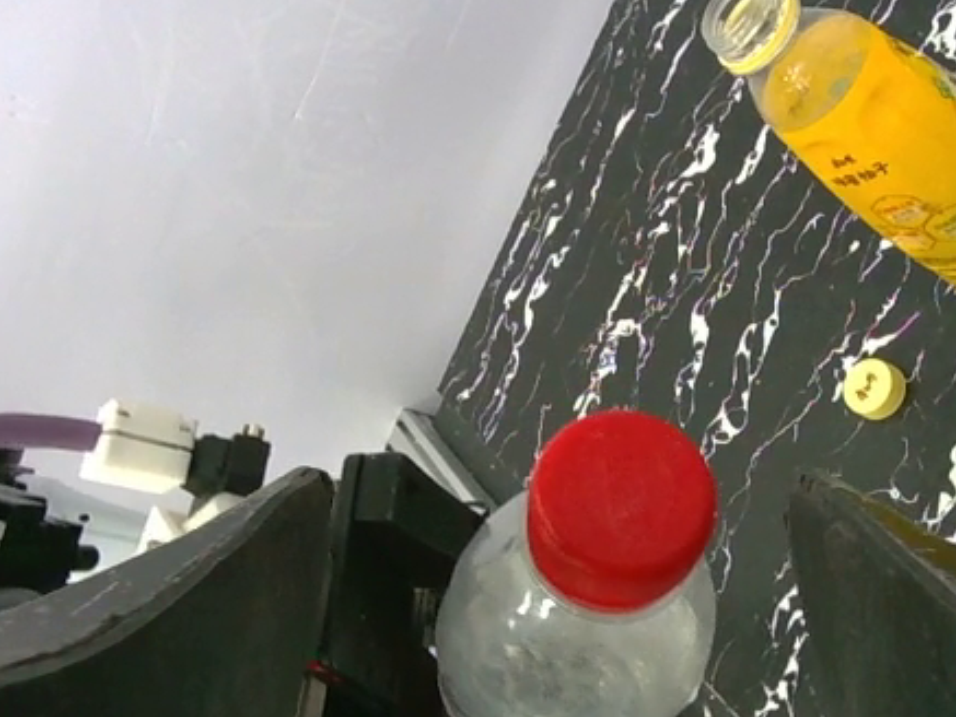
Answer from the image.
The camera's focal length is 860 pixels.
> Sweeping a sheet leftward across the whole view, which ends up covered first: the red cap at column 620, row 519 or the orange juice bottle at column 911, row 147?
the orange juice bottle
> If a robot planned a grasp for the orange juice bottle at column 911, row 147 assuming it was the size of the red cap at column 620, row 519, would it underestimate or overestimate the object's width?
underestimate
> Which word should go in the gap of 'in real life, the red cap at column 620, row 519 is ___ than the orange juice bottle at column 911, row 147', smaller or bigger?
smaller
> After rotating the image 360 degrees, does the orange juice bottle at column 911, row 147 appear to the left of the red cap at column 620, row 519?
no
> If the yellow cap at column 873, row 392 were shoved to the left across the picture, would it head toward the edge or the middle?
the middle
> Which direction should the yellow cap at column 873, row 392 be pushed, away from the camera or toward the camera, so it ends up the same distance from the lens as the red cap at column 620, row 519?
toward the camera
